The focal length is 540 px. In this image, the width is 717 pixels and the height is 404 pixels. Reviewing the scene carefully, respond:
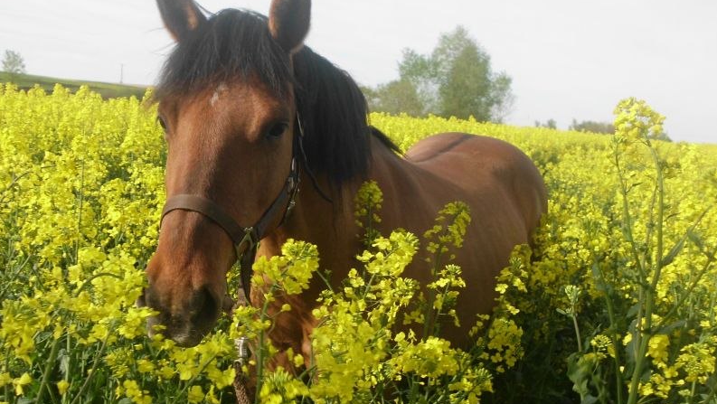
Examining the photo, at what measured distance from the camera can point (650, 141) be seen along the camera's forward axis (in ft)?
5.84

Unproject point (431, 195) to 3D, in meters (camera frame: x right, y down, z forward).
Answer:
(0.44, -0.04, 3.26)

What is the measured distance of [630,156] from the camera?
190 centimetres

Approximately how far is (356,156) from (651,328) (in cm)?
135

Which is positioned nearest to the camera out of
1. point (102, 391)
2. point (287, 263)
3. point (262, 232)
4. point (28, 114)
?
point (287, 263)

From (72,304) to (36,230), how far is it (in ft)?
5.37

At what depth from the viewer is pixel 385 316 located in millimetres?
1869

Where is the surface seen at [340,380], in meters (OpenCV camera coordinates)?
(-0.04, 0.35, 1.04)

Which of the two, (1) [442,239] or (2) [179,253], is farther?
(1) [442,239]

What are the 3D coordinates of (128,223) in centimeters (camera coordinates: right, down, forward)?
(-102, 10, 232)

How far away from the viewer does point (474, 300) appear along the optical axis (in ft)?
10.8

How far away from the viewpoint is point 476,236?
356 centimetres

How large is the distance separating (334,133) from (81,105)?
9.76 metres

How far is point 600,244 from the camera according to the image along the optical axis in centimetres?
277

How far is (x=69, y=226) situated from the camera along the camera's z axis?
2.12 meters

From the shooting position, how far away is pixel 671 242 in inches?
145

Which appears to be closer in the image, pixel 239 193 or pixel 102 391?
pixel 239 193

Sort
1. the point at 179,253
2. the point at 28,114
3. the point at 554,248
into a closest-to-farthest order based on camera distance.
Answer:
the point at 179,253, the point at 554,248, the point at 28,114

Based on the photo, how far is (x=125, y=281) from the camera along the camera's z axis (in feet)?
3.70

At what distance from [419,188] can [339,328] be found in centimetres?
205

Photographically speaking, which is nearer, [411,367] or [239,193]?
[411,367]

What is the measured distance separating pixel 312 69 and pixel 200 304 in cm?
125

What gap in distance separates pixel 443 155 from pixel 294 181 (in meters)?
2.82
